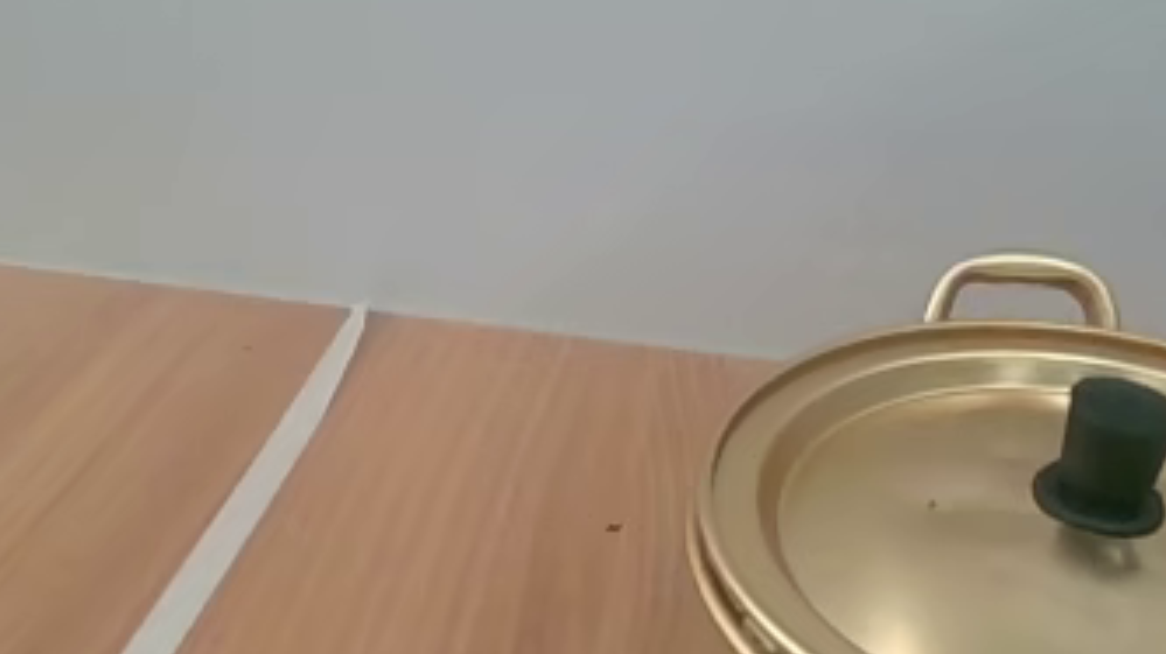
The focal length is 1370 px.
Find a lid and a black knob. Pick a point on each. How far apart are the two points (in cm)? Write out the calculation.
Lid: pixel (1101, 557), depth ≈ 27.2 cm
Black knob: pixel (1101, 487), depth ≈ 27.6 cm
Offset in the image plane ≈ 1.4 cm
Depth offset = 27.6 - 27.2 = 0.4 cm
Distance = √(offset in the image plane² + depth offset²) = √(1.4² + 0.4²) = 1.5 cm
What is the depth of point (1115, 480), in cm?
27.5
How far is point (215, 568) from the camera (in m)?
0.361
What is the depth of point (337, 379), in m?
0.455
